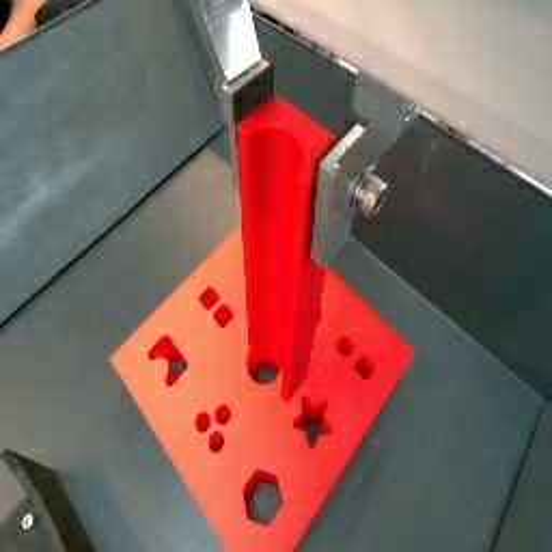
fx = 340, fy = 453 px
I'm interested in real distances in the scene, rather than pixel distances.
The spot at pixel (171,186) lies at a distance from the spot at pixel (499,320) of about 18 inches.
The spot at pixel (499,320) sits 14 inches from the camera.
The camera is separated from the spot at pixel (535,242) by 12 inches.
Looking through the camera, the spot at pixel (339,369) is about 13 inches away.
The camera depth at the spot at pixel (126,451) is 14 inches.
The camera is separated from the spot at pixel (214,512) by 11 inches.
